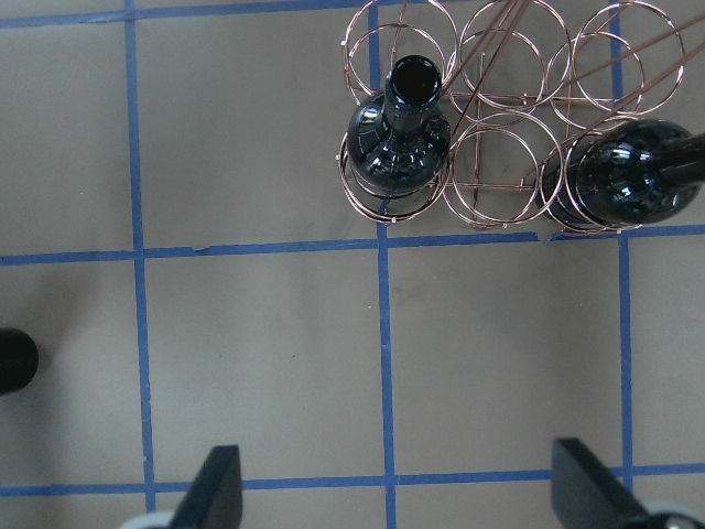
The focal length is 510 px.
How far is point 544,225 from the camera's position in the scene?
0.50 m

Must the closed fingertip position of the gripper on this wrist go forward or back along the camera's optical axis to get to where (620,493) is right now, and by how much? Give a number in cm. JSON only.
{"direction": "back", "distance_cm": 4.6}

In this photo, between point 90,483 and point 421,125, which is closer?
point 421,125

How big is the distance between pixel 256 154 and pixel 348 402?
0.27 m

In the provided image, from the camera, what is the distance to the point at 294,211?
508mm

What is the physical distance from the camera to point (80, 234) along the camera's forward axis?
51.3cm

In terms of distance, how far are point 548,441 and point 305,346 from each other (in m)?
0.26

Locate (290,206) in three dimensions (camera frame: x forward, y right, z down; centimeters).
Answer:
(50.8, -6.9, -5.4)

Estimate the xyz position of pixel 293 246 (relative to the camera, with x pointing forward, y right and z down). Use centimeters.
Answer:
(50.9, -6.6, -1.5)

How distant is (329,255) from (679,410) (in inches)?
15.00

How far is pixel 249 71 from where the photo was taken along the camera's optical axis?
1.655 feet

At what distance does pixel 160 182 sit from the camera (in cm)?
50.9

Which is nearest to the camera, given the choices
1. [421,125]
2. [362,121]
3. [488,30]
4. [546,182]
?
[421,125]

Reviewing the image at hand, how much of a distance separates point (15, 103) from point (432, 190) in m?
0.43

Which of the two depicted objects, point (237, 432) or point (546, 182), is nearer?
point (546, 182)

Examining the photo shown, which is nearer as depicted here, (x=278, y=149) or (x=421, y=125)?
(x=421, y=125)

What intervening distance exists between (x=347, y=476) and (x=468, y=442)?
0.13 m

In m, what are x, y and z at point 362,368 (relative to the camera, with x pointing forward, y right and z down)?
(0.510, 0.004, 0.108)

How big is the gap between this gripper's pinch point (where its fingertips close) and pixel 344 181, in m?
0.32

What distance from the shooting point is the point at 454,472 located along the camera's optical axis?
511 mm

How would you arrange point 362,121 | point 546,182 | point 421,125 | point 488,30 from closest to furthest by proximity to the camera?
point 421,125, point 362,121, point 546,182, point 488,30

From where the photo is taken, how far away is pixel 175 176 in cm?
50.9

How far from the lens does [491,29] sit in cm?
49.4

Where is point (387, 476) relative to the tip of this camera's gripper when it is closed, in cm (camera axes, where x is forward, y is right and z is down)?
(35.3, 1.7, 15.7)

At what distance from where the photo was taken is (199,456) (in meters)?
0.52

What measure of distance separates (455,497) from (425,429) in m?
0.08

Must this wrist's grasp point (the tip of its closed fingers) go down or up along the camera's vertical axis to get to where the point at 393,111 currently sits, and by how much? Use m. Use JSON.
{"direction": "up", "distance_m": 0.139}
